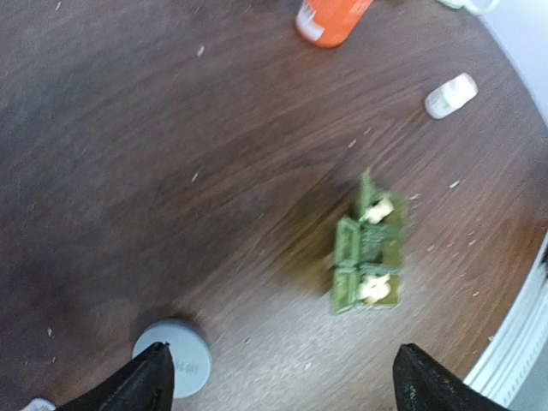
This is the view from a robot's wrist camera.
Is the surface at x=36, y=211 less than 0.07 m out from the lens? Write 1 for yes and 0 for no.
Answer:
0
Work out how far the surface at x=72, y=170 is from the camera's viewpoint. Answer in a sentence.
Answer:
Seen from the camera, the surface at x=72, y=170 lies at a depth of 0.173 m.
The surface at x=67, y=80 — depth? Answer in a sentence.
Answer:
The range from the camera to the surface at x=67, y=80 is 0.178 m.
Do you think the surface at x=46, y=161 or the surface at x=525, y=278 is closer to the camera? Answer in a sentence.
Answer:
For the surface at x=46, y=161 versus the surface at x=525, y=278, closer to the camera is the surface at x=46, y=161.
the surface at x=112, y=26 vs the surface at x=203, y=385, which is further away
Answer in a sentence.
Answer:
Looking at the surface at x=112, y=26 and the surface at x=203, y=385, the one further back is the surface at x=112, y=26.
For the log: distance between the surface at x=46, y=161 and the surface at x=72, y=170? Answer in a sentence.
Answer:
The direct distance between the surface at x=46, y=161 and the surface at x=72, y=170 works out to 0.027 m.
